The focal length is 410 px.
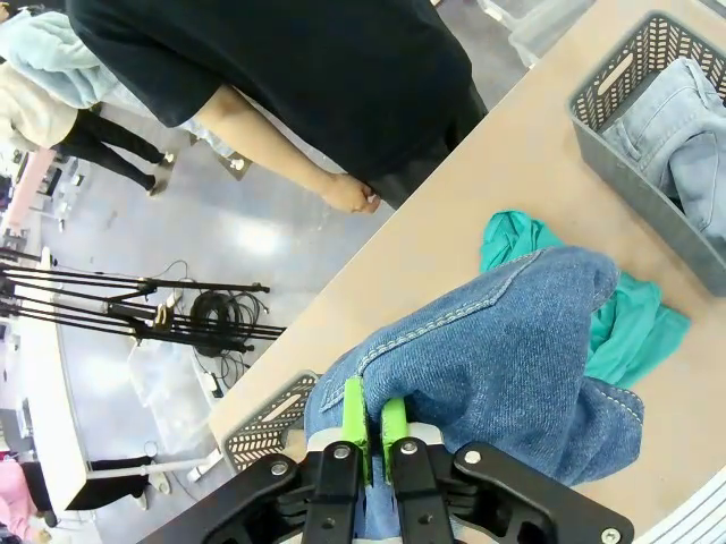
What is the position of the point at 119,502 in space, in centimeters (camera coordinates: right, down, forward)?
(-194.2, 184.9, 250.7)

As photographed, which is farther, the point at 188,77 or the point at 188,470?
the point at 188,470

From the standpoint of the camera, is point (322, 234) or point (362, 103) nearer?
point (362, 103)

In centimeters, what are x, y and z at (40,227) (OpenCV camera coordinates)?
(-449.0, -63.1, 445.0)

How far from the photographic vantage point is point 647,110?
14.30 inches

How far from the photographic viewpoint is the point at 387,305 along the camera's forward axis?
60.7 cm

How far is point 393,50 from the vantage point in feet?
1.704

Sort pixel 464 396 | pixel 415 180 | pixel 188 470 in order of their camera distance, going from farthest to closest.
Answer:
pixel 188 470 → pixel 415 180 → pixel 464 396

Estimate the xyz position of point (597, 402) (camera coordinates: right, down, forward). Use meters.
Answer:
(0.088, 0.049, 0.130)

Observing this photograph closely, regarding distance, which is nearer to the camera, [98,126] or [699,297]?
[699,297]

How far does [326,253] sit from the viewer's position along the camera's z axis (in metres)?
1.772

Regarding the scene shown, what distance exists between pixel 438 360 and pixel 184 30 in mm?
466

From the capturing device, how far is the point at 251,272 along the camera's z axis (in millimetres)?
1999

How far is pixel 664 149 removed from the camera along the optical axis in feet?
1.118

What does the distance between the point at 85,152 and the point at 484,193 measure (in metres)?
2.652

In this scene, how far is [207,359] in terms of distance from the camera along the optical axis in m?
2.065

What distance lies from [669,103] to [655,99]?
28 mm

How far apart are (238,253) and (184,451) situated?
1.208 meters

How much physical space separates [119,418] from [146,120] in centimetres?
247.1

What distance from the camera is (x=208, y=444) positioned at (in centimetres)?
200.6

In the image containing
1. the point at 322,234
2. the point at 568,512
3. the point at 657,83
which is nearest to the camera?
the point at 568,512

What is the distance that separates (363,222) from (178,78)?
1.268 meters

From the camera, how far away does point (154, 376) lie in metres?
2.130
